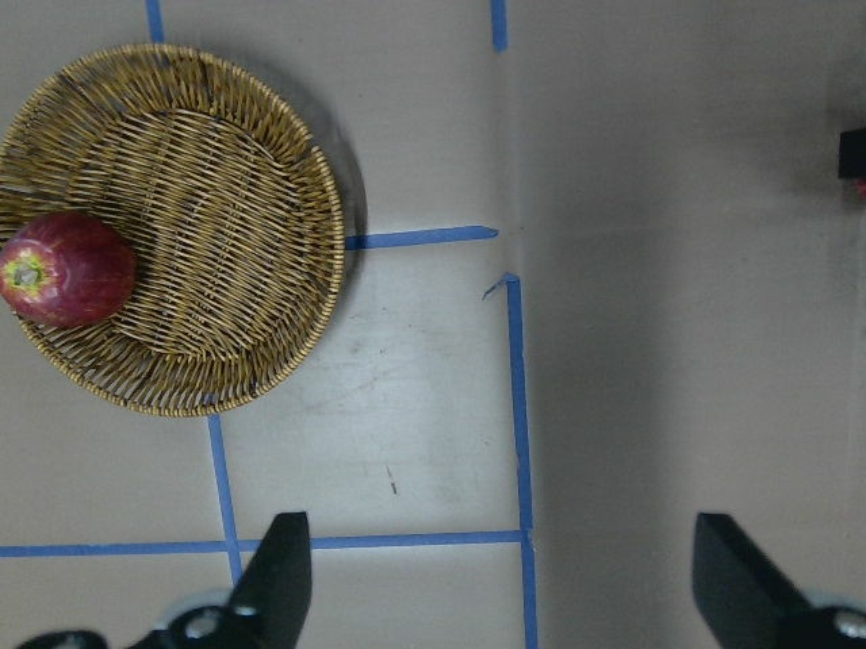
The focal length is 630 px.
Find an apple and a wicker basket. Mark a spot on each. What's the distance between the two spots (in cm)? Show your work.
Apple: pixel (68, 267), depth ~ 39.1 cm
Wicker basket: pixel (157, 138), depth ~ 44.1 cm
Gap across the image ~ 10.0 cm
Depth gap = 44.1 - 39.1 = 5.0 cm
Distance = sqrt(gap across the image**2 + depth gap**2) = sqrt(10.0**2 + 5.0**2) = 11.2 cm
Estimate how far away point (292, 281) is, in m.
0.452
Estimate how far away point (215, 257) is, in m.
0.455
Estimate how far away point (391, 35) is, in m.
0.421
